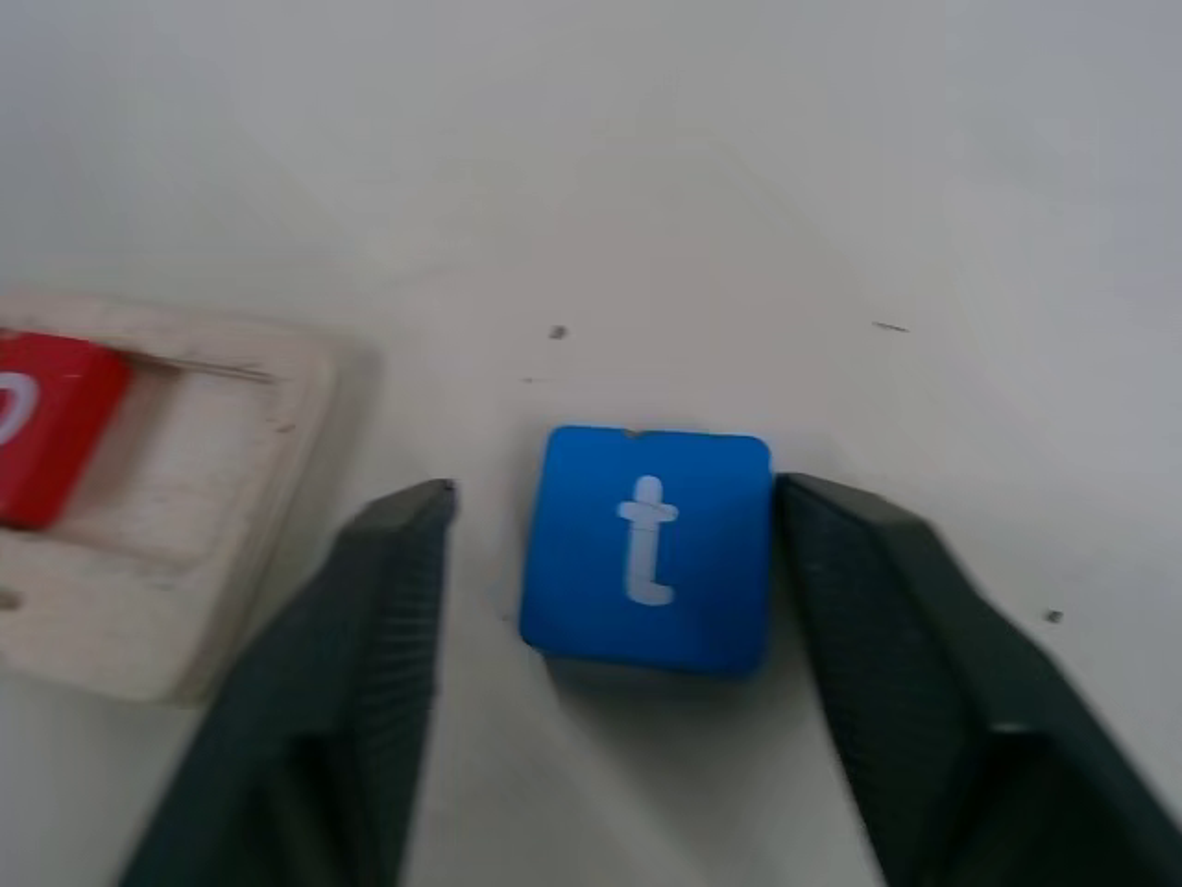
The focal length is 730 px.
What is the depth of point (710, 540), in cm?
10.1
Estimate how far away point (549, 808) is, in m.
0.103
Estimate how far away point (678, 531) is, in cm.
10.2
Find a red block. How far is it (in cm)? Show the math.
Position in the image: (47, 424)
Opposite edges: (67, 337), (67, 499)
Apparent size = 499 − 337 = 162 px
Physical size ≈ 2.9 cm
Depth = focal length × physical size / apparent size = 730 × 2.9 / 162 = 13.1 cm
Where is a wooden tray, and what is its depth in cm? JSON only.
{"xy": [176, 518], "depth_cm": 11.9}
